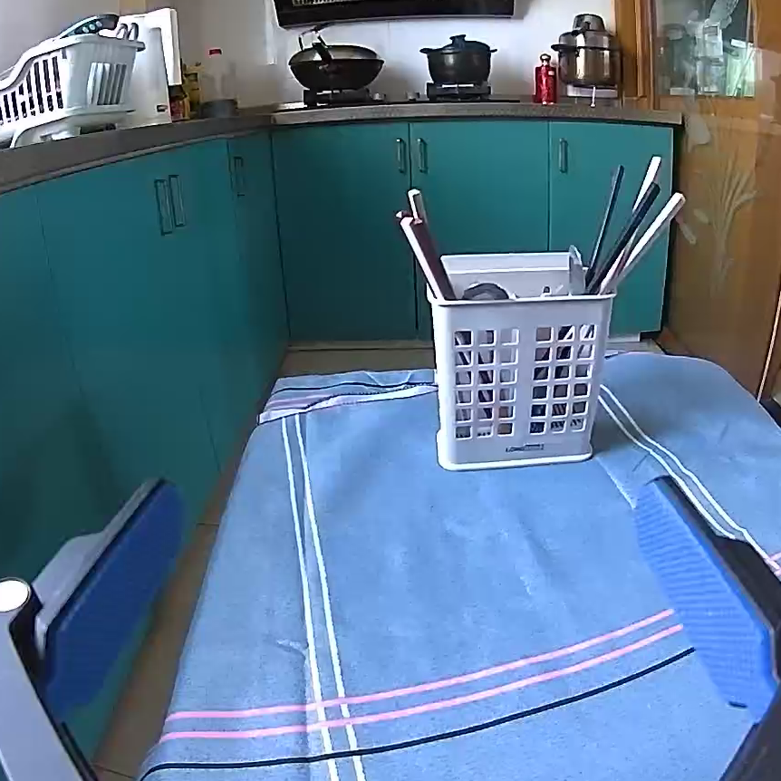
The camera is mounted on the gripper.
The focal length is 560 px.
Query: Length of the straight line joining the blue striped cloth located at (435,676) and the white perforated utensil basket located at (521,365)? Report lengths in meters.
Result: Looks like 0.243 m.
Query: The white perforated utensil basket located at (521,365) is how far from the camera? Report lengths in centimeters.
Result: Roughly 43.3 cm from the viewpoint.
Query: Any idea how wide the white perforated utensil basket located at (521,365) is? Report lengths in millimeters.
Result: That'd be about 137 mm.
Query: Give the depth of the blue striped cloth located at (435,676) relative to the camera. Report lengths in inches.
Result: It's roughly 11.0 in from the lens.
